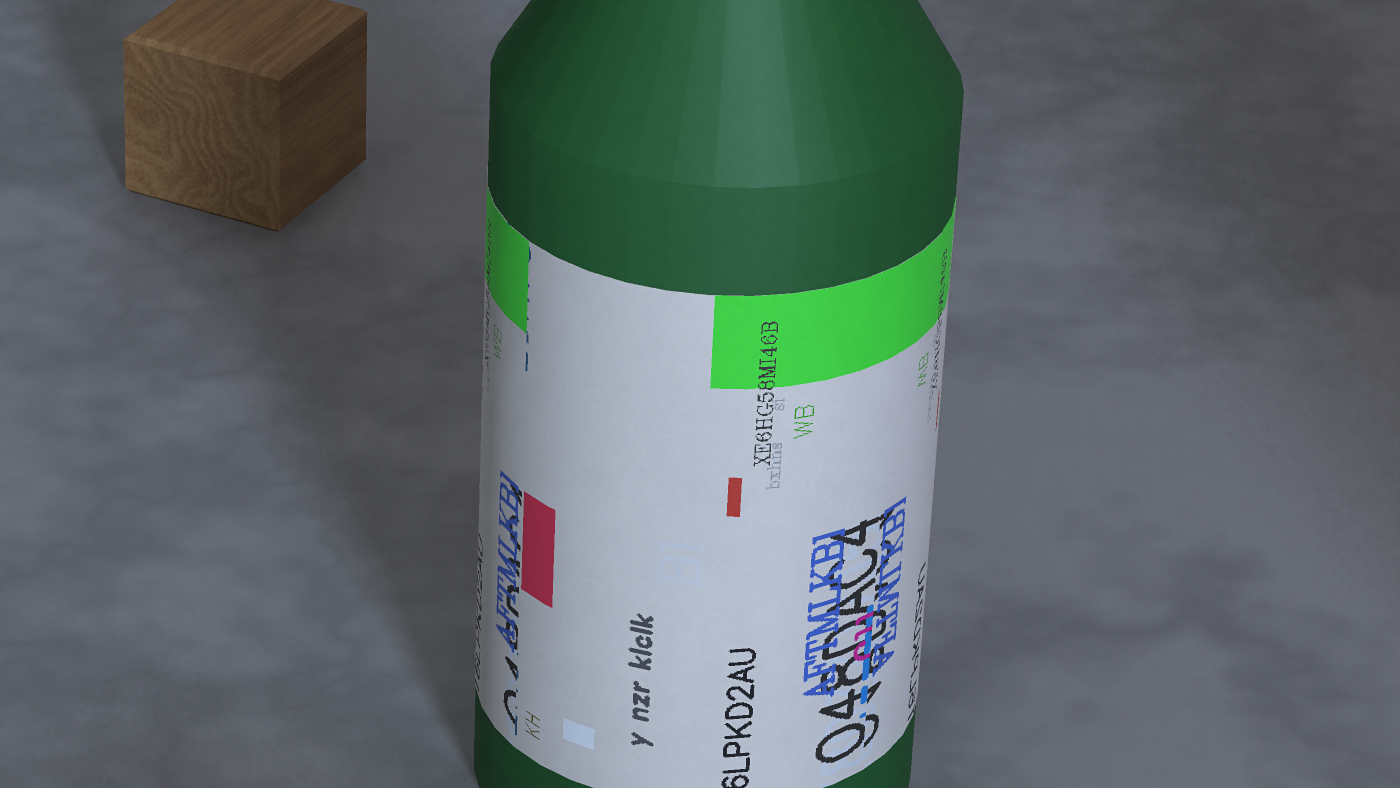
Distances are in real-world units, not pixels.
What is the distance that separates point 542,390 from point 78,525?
0.135 metres

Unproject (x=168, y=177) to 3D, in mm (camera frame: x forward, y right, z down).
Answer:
(879, -95, -39)

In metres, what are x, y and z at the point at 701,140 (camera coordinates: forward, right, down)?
(0.651, 0.000, -0.034)

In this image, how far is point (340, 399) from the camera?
825 millimetres

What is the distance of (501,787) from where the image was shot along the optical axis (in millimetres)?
719

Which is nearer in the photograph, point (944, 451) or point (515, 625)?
point (515, 625)

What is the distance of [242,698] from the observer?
2.449 ft

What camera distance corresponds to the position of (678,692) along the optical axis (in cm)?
69.2

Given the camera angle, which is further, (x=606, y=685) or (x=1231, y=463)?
(x=1231, y=463)

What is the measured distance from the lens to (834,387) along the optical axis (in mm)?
671

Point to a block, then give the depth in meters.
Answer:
(245, 105), 0.864 meters

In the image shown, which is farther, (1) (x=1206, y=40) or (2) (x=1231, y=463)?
(1) (x=1206, y=40)

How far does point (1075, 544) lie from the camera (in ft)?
2.609

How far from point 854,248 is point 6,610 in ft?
0.568

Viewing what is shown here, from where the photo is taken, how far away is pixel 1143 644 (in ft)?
2.527

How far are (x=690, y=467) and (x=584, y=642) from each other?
0.035m

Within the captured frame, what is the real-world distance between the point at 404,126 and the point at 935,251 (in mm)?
253

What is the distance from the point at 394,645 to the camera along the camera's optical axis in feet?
2.496
